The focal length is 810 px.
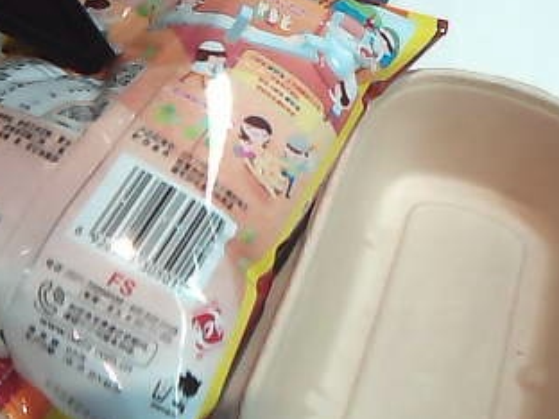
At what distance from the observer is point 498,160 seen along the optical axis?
31.8cm

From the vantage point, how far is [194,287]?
21.1cm

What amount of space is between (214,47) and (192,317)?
0.079m

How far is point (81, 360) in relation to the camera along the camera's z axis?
0.670 feet

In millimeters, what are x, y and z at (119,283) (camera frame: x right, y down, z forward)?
(-39, 18, 206)

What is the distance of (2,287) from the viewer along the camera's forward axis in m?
0.209

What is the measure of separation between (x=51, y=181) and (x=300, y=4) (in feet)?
0.307

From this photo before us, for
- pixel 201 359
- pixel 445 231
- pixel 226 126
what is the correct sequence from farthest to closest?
1. pixel 445 231
2. pixel 226 126
3. pixel 201 359

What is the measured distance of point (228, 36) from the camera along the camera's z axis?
0.240 meters

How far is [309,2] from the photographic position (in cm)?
25.6

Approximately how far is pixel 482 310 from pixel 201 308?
0.135 metres

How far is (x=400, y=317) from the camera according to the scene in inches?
11.82

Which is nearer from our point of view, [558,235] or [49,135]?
[49,135]

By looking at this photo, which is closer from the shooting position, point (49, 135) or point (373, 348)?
point (49, 135)

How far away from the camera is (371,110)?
0.296 metres

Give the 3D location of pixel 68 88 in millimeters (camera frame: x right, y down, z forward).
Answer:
(-57, -33, 233)

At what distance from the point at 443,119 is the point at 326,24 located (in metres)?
0.079

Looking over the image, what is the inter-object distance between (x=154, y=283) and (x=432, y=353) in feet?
0.413

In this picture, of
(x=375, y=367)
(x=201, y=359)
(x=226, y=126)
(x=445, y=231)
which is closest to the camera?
(x=201, y=359)

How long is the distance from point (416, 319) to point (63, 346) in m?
0.139

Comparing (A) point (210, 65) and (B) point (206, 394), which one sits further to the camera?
(A) point (210, 65)

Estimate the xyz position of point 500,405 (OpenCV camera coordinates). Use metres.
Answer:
(0.078, 0.070, 0.284)

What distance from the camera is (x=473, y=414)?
28.2cm
